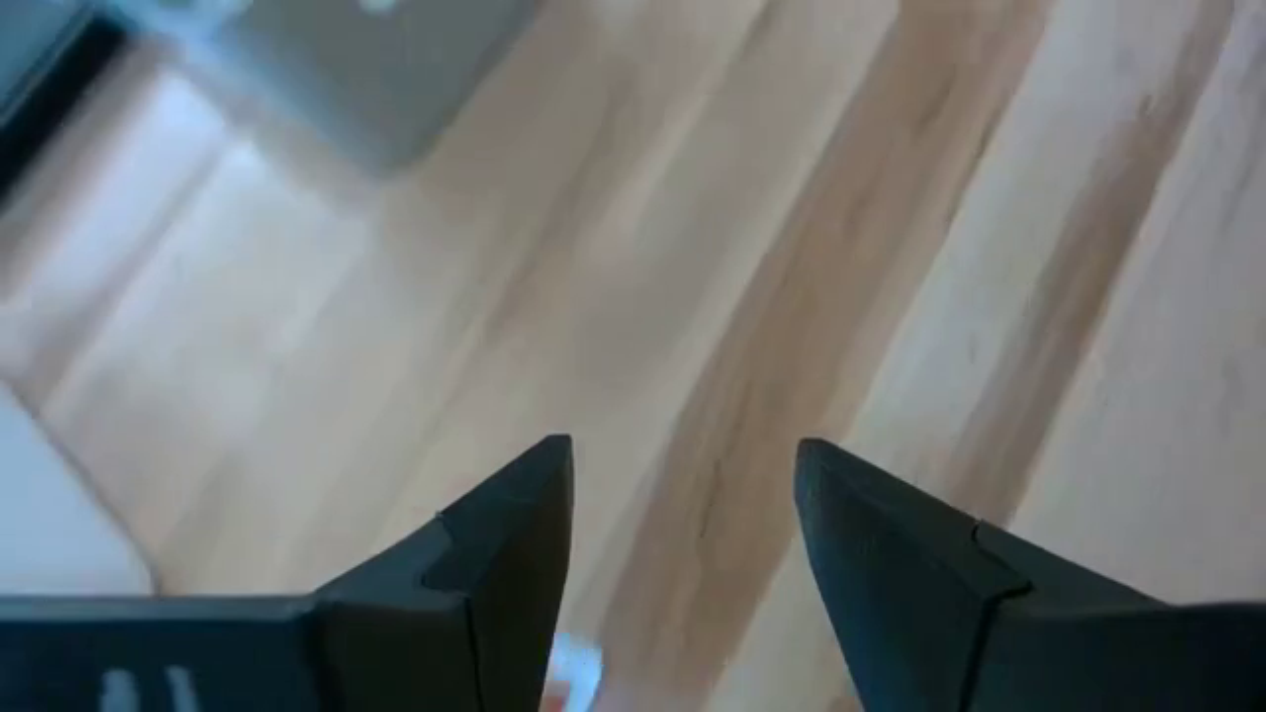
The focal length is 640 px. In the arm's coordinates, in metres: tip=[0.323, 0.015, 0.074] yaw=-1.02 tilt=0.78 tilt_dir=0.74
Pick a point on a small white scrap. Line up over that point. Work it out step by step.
Small white scrap: pixel (574, 671)
Going straight down, the gripper lands at: (725, 536)
Error right in the image ≈ -0.043 m
Error up in the image ≈ -0.034 m
Image right, in the arm's axes = (cos(yaw), sin(yaw)) = (cos(-1.02), sin(-1.02)) = (0.523, -0.852)
Image up, in the arm's axes = (-sin(yaw), cos(yaw)) = (0.852, 0.523)
Move = error right × image right + error up × image up = -0.043 × (0.523, -0.852) + (-0.034) × (0.852, 0.523) = (-0.051, 0.019) m
New position = tip + move = (0.323, 0.015) + (-0.051, 0.019) = (0.272, 0.034) m
Distance to move = √((-0.051)² + 0.019²) = 0.054 m
Lined up already (within 0.02 m)? 0.054 ≥ 0.02, so no
